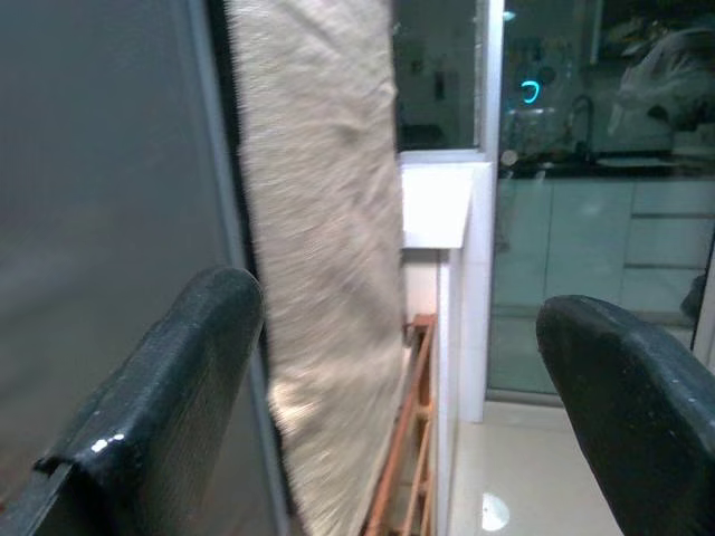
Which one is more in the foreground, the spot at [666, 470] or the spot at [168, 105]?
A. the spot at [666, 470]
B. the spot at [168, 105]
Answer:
A.
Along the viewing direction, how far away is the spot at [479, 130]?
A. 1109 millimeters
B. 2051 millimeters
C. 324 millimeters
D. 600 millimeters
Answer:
A.
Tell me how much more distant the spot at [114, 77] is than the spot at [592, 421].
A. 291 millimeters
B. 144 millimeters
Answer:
B.
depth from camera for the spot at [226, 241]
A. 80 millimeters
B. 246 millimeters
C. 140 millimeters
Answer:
B.
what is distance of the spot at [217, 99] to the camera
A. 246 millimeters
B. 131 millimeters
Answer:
A.
